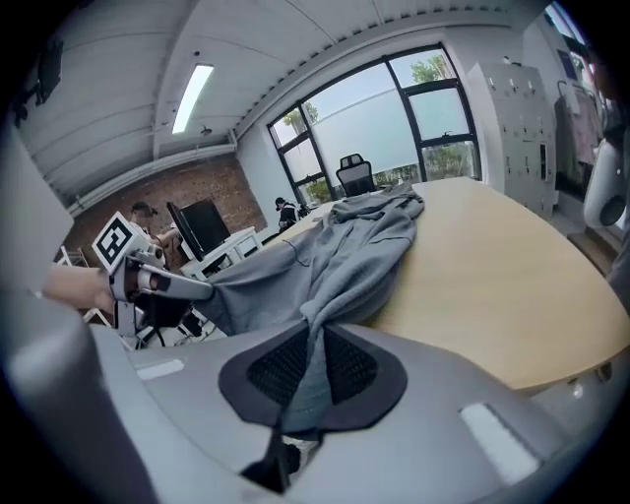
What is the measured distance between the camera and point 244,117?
7.557 ft

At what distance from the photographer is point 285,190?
10.027 ft

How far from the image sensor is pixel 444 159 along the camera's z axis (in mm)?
1624

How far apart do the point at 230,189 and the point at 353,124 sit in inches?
115.75

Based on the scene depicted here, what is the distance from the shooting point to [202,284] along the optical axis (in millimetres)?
170

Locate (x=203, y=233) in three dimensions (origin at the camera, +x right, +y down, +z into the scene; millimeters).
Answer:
(-1087, -136, 1174)

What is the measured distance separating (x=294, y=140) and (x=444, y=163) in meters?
2.693

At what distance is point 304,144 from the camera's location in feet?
8.376

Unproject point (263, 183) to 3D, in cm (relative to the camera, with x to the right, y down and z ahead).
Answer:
(-133.5, -153.7, 322.9)

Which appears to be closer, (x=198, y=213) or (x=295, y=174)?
(x=198, y=213)

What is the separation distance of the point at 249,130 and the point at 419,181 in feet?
11.629

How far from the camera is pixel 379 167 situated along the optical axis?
7.256 ft

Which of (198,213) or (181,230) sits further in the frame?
(198,213)

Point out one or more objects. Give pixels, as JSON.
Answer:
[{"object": "garment", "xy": [345, 252]}]

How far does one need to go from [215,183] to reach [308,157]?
214.6cm

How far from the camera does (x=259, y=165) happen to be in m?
2.991

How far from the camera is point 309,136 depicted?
93.66 inches

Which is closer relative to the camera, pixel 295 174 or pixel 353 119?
pixel 353 119
